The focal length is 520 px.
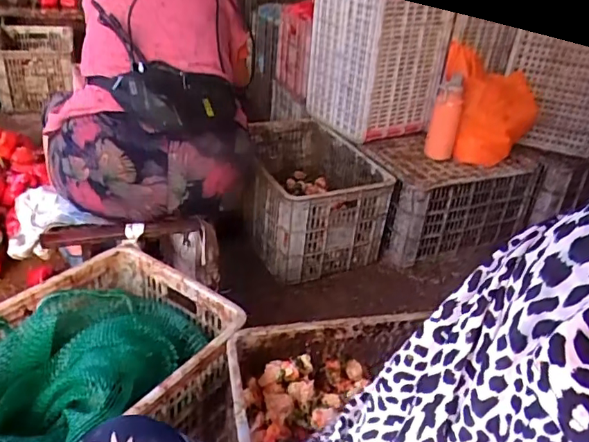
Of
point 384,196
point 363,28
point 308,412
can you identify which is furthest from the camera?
point 363,28

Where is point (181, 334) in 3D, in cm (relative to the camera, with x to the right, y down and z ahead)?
(-21.0, 21.1, 96.7)

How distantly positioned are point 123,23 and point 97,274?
487 millimetres

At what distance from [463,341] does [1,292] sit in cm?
142.2

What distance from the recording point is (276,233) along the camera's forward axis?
1.432 metres

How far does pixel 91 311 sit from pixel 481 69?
1.287 meters

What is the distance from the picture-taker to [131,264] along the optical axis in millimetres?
1084

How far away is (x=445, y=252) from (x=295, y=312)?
19.70 inches

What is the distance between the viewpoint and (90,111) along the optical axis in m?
0.997

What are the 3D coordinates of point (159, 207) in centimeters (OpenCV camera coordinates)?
(-27.8, -2.8, 106.7)

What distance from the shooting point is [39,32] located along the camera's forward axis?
2140 mm

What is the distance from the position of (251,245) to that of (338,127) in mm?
491

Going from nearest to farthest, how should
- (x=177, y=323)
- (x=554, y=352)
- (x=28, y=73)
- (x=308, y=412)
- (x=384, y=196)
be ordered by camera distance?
(x=554, y=352), (x=308, y=412), (x=177, y=323), (x=384, y=196), (x=28, y=73)

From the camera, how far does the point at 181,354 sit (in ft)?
3.054

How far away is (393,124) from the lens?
170.3 centimetres

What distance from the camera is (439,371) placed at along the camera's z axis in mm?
295

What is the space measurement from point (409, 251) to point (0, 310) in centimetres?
106.2

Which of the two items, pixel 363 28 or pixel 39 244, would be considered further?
pixel 363 28

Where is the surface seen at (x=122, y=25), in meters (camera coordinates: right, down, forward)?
(-0.285, -0.325, 0.863)

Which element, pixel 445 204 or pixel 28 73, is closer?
pixel 445 204

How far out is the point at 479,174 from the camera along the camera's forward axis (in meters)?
1.536

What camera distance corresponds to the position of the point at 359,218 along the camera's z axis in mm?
1465

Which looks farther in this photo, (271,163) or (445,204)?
(271,163)
